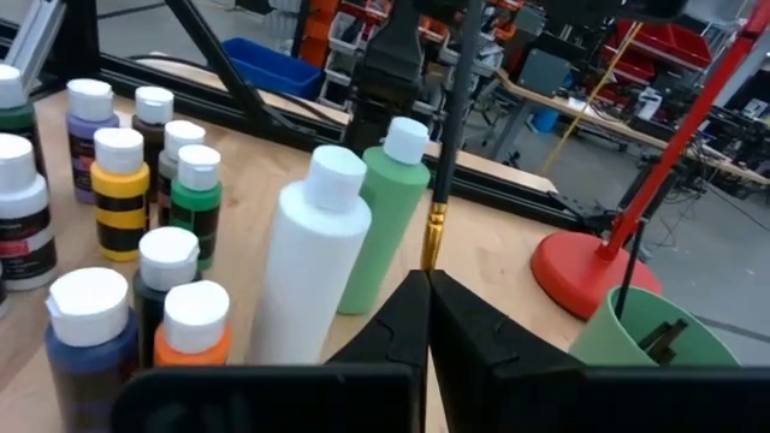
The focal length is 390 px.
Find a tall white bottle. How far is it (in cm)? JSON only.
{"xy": [321, 218], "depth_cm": 18.9}
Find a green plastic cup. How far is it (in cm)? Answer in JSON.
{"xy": [605, 347], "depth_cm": 23.5}
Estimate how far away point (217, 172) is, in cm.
27.2
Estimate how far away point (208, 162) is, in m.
0.263
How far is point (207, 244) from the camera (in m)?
0.297
